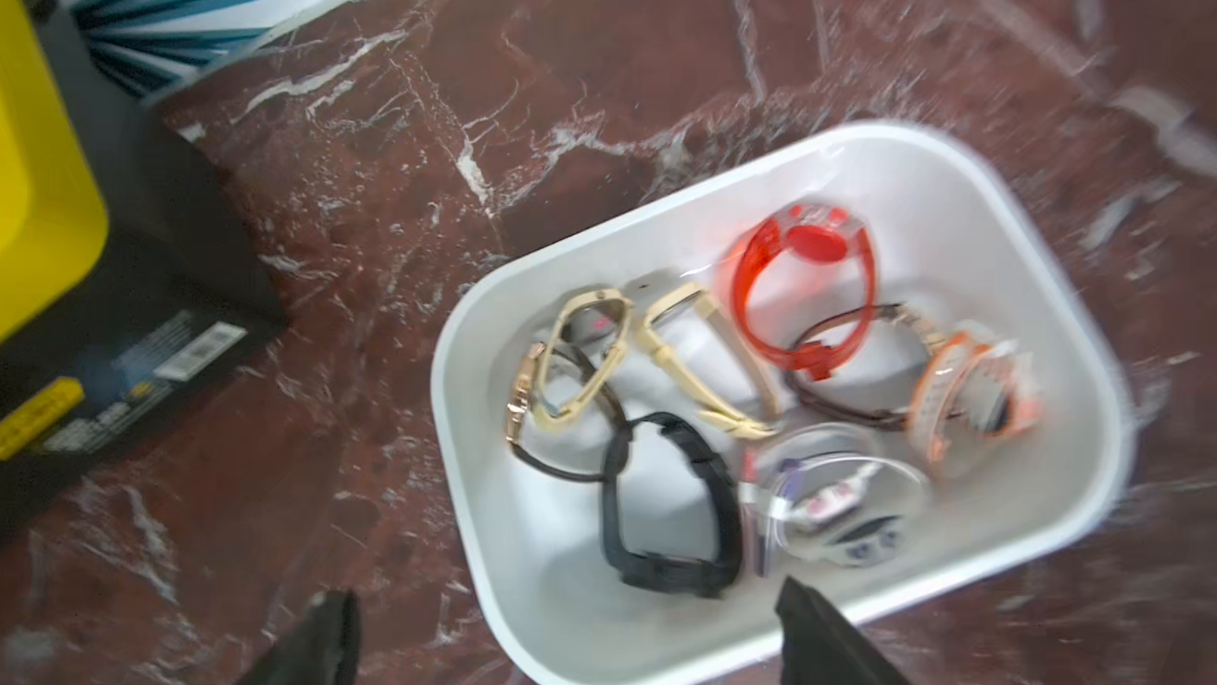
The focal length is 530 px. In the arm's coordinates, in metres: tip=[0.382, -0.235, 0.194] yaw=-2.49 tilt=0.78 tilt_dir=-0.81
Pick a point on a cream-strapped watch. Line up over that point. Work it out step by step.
Cream-strapped watch: at (722, 416)
Where the gripper would land: (603, 539)
Offset right in the picture ≈ 0.056 m
Offset up in the picture ≈ 0.049 m
Picture right, in the arm's axes = (cos(yaw), sin(yaw)) = (cos(-2.49), sin(-2.49)) = (-0.795, -0.606)
Picture up, in the arm's axes = (-sin(yaw), cos(yaw)) = (0.606, -0.795)
Move = offset right × picture right + offset up × picture up = 0.056 × (-0.795, -0.606) + 0.049 × (0.606, -0.795) = (-0.015, -0.073) m
Goal = tip + move = (0.382, -0.235) + (-0.015, -0.073) = (0.367, -0.308) m
Distance to move = √((-0.015)² + (-0.073)²) = 0.075 m
Lined up before the move (within 0.02 m)? 0.075 ≥ 0.02, so no
